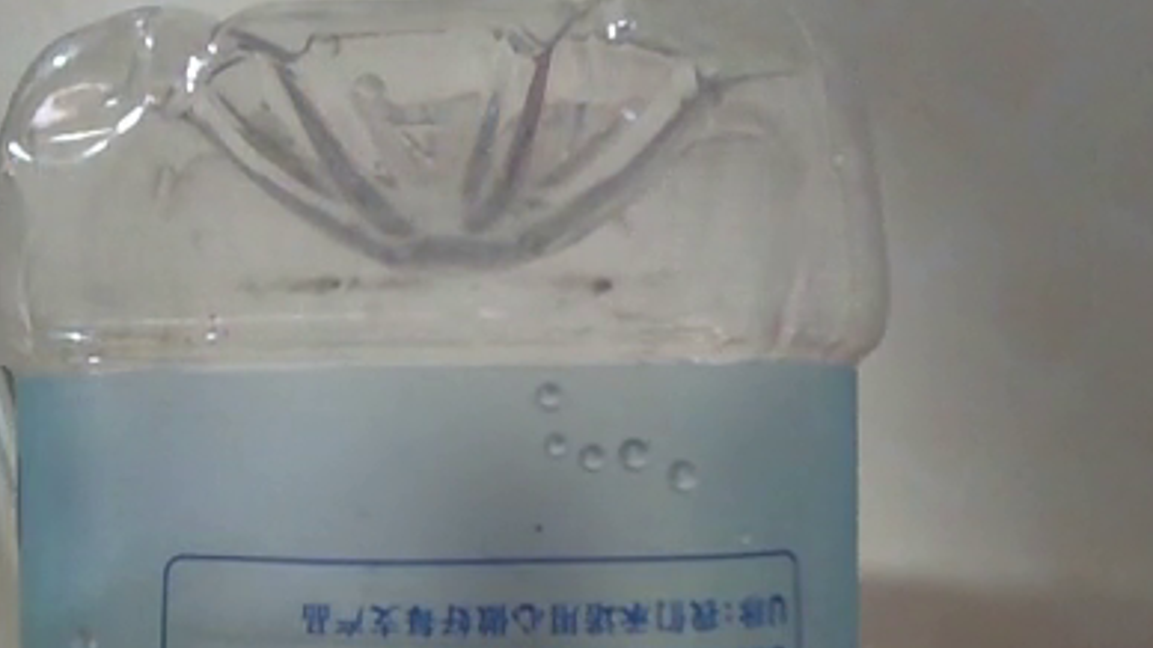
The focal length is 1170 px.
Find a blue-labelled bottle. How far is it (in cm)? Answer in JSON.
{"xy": [429, 331], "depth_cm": 6.8}
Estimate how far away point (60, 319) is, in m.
0.071
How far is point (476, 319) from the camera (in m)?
0.069
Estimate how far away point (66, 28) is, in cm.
56.0
